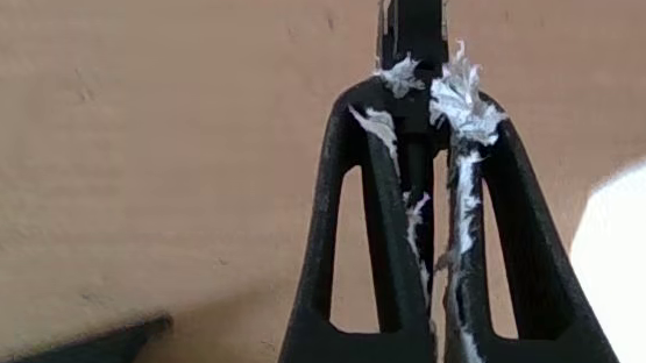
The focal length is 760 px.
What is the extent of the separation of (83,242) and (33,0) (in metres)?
0.08

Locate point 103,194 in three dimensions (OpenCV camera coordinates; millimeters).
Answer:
(-71, 4, 248)

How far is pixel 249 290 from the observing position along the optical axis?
0.814 feet

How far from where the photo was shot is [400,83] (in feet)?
0.39

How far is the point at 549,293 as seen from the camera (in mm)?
90

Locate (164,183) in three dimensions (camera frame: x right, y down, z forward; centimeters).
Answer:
(-5.2, 0.0, 25.2)

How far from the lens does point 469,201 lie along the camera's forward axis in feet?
0.33

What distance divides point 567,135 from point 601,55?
0.117ft

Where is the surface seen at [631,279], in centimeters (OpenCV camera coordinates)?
(8.5, 2.7, 20.6)

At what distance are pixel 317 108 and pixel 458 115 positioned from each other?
5.90 inches

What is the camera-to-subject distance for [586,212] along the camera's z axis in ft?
0.84

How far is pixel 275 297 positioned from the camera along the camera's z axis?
24.8cm

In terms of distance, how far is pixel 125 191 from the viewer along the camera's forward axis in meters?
0.25

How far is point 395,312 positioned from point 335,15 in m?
0.19

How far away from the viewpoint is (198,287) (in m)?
0.25

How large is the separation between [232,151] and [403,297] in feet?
0.57

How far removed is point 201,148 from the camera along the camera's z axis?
0.836 feet
